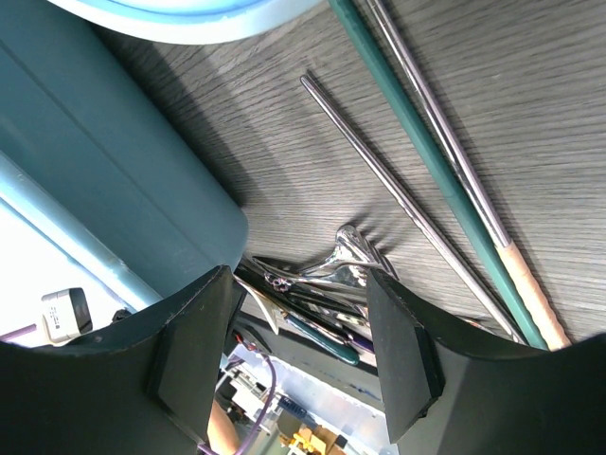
What's the range from the camera to the silver forks near (331, 270) (m)? Answer: around 0.245 m
Find the distance between the surface at (228, 262) and the camera. Measure in m. Answer: around 0.211 m
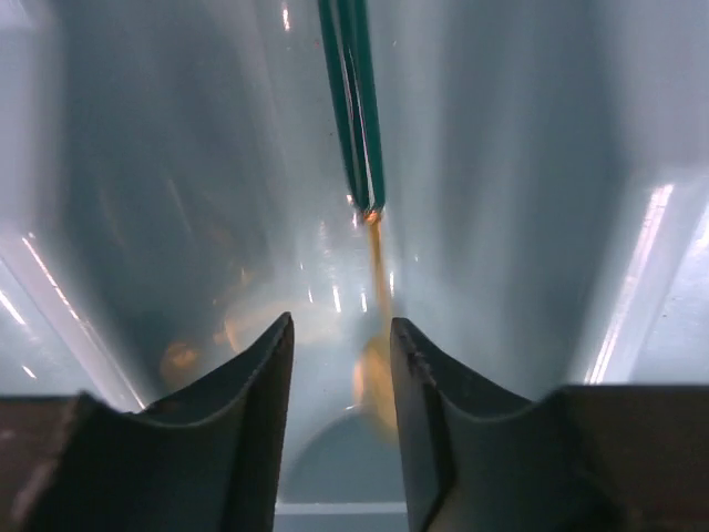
What's the range from the camera to the surface at (374, 473) (m)? Answer: around 0.207 m
Find the distance between the surface at (228, 203) and the camera. Measure in m. Answer: around 0.149 m
